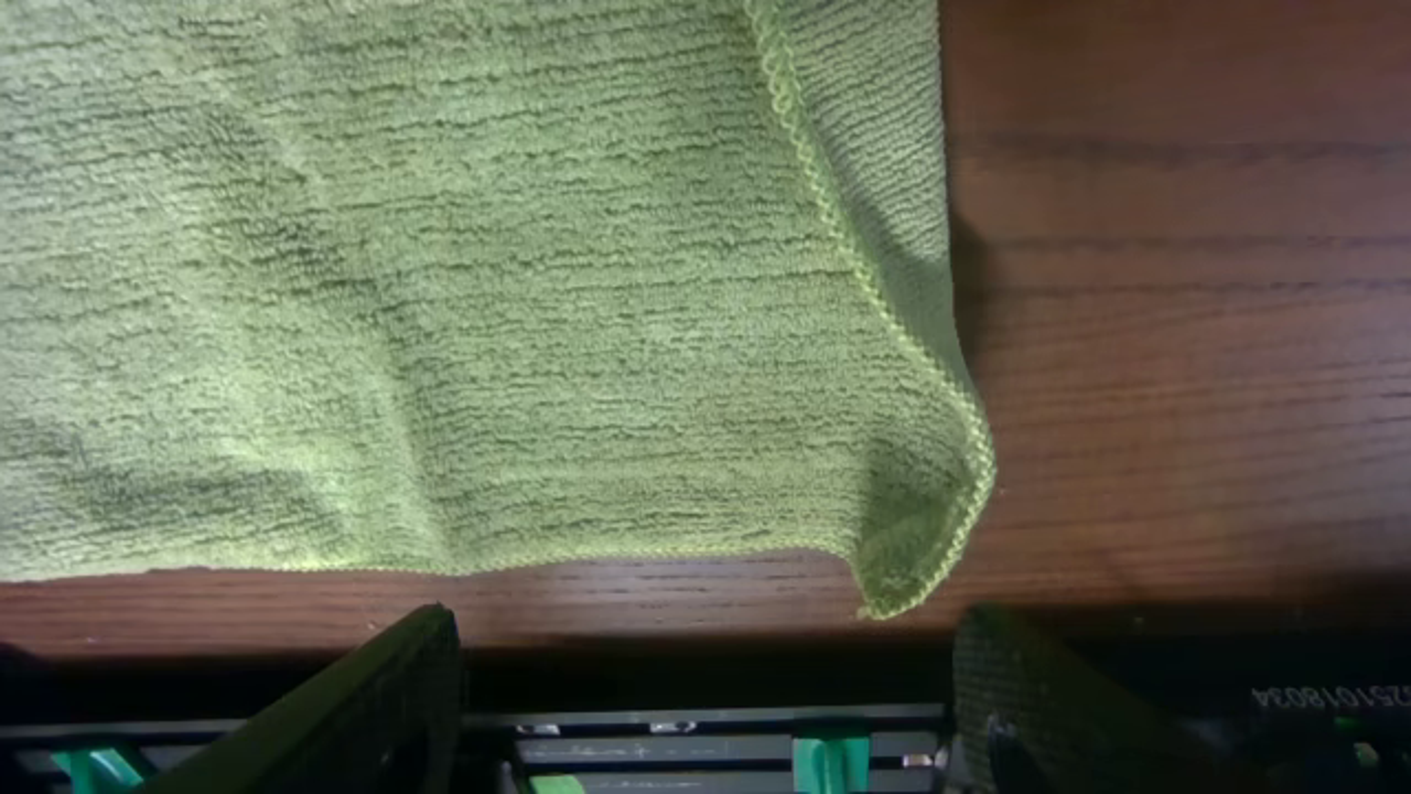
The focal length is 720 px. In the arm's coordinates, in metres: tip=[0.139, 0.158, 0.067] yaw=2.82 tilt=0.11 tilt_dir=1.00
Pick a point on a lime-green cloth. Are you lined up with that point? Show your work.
Lime-green cloth: at (477, 267)
Where the gripper would land: (711, 363)
Offset right in the image ≈ -0.051 m
Offset up in the image ≈ 0.022 m
Image right, in the arm's axes = (cos(yaw), sin(yaw)) = (cos(2.82), sin(2.82)) = (-0.949, 0.316)
Image up, in the arm's axes = (-sin(yaw), cos(yaw)) = (-0.316, -0.949)
Move = offset right × image right + offset up × image up = -0.051 × (-0.949, 0.316) + 0.022 × (-0.316, -0.949) = (0.041, -0.037) m
Goal = tip + move = (0.139, 0.158) + (0.041, -0.037) = (0.180, 0.121) m
Distance to move = √(0.041² + (-0.037)²) = 0.055 m
Lined up (within 0.02 m)? 0.055 ≥ 0.02, so no
